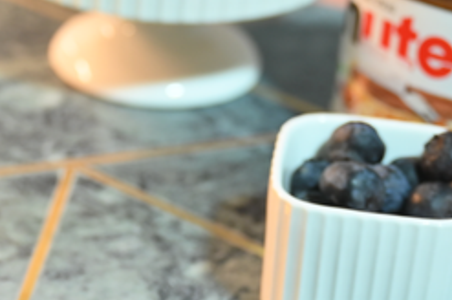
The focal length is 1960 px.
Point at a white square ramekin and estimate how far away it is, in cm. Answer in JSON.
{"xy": [365, 251], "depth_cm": 54.7}
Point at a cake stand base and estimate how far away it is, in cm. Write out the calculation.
Location: (154, 61)
Edge pixels: (48, 52), (260, 70)
Apparent size = sqrt((260 - 48)^2 + (70 - 52)^2) = 213 px
True size ≈ 7.5 cm
Depth = focal length * true size / apparent size = 1960 * 7.5 / 213 = 69.0 cm
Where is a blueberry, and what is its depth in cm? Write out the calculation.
Location: (352, 185)
Edge pixels: (322, 172), (383, 200)
Apparent size = sqrt((383 - 322)^2 + (200 - 172)^2) = 67 px
True size ≈ 1.9 cm
Depth = focal length * true size / apparent size = 1960 * 1.9 / 67 = 55.6 cm
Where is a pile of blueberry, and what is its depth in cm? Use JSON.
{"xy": [383, 180], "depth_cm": 55.1}
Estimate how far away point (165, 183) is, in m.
0.64
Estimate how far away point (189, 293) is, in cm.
58.6
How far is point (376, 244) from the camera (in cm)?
54.5
